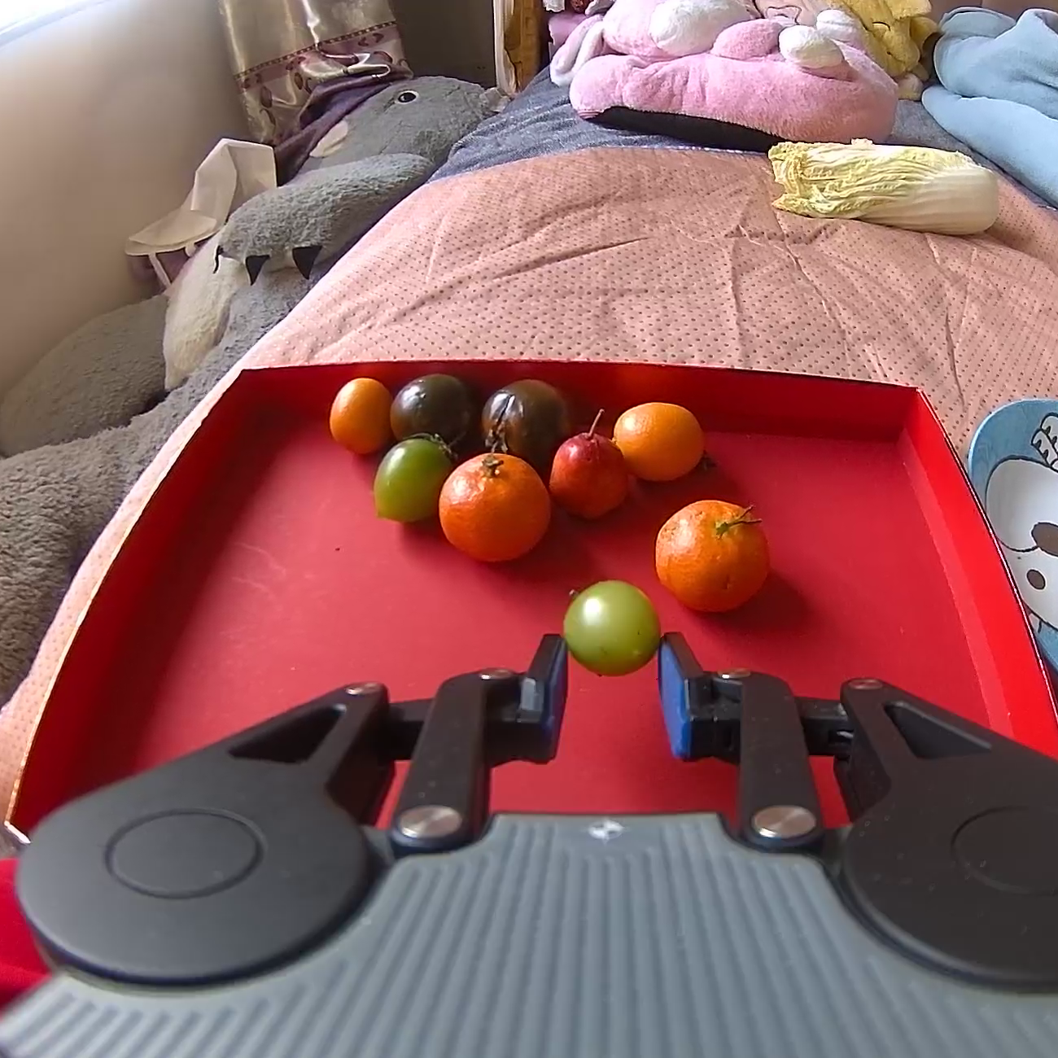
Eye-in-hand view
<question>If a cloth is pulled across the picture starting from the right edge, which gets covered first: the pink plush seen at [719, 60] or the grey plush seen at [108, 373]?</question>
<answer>The pink plush</answer>
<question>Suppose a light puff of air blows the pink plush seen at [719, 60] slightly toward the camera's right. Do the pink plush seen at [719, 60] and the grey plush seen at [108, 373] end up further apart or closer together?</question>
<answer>Further apart</answer>
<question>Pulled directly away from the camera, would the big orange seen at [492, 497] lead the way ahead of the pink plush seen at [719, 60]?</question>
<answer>No</answer>
